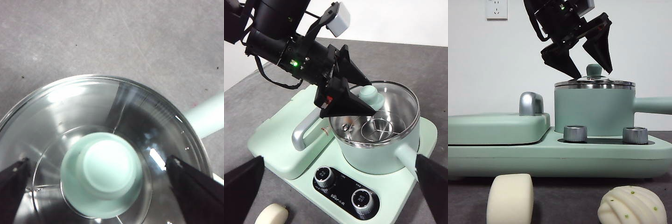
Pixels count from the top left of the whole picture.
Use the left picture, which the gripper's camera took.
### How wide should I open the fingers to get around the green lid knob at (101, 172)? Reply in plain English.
4.7 cm wide.

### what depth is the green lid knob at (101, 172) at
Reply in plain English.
The green lid knob at (101, 172) sits about 10.4 cm away.

